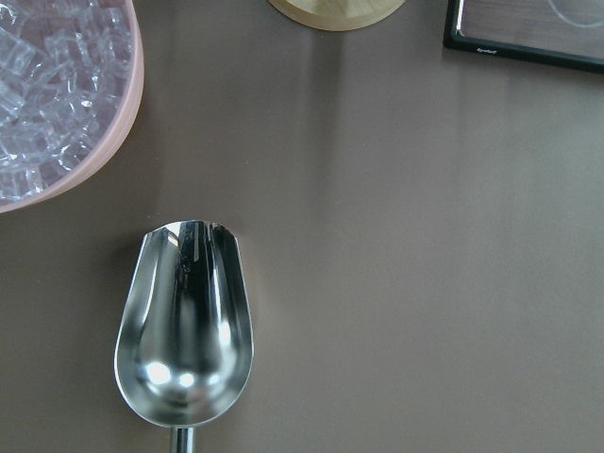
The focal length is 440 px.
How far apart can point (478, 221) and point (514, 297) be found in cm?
7.0

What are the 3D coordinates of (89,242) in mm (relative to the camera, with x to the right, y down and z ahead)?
(-168, 13, 342)

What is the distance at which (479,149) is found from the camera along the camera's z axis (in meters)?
0.36

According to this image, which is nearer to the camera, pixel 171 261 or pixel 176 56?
pixel 171 261

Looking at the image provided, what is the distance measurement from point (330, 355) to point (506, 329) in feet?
0.48

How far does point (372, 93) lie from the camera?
0.35 m

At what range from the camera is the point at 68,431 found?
0.34 m

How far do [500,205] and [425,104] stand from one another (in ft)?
0.34

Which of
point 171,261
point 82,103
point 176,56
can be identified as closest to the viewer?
point 82,103

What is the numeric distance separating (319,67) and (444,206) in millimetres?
151

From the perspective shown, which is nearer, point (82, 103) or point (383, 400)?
point (82, 103)

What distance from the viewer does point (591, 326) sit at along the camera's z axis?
0.36 m

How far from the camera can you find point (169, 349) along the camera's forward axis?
0.32 metres

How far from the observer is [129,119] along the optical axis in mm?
284

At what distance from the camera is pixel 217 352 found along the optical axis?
0.32 meters

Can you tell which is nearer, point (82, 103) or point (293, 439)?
point (82, 103)

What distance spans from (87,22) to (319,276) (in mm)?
247

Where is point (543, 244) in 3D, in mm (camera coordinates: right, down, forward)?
(198, 16, 360)

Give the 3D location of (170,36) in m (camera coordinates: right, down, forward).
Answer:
(-0.106, -0.150, 0.347)

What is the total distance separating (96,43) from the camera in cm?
29.5

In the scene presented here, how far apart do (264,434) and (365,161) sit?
0.23 m

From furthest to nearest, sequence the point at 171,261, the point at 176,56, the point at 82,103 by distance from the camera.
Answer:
1. the point at 176,56
2. the point at 171,261
3. the point at 82,103

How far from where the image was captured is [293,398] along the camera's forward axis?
348 mm
